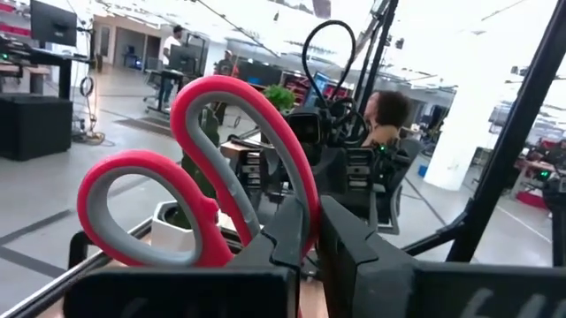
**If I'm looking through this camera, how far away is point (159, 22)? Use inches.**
210 inches

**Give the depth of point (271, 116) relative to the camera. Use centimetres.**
10 centimetres

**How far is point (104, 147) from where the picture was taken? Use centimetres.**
366 centimetres

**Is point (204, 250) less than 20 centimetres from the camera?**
yes

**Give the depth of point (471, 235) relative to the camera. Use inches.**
24 inches

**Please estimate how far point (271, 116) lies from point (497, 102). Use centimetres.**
554 centimetres

